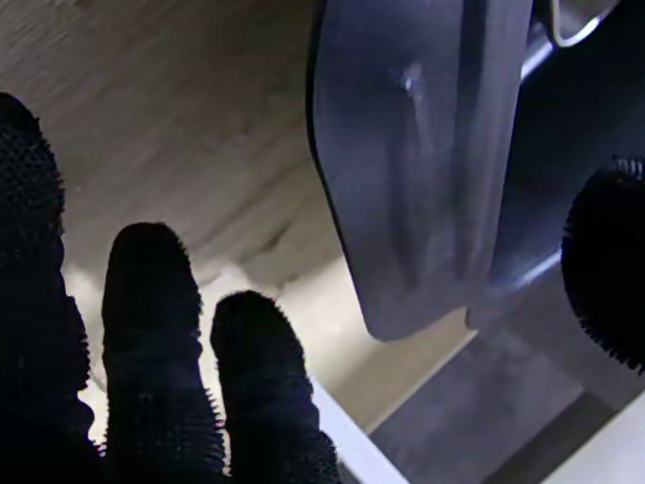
Find how much deeper the spot at pixel (558,107) is than the spot at pixel (385,243) in this image. [inches] Roughly is fine.
about 6 inches
Find how much deeper the spot at pixel (553,327) is than the spot at pixel (512,234) in this image. [inches] Roughly is fine.
about 12 inches
Find how much deeper the spot at pixel (128,16) is than the spot at pixel (423,102) in this image. [inches] Roughly is fine.
about 1 inch
what is distance of the spot at pixel (180,138) to the camera
[inches] Roughly is fine.
about 6 inches
Checking: how far is the spot at pixel (385,243) from the spot at pixel (423,102)? [inches] Roughly is fine.
about 1 inch
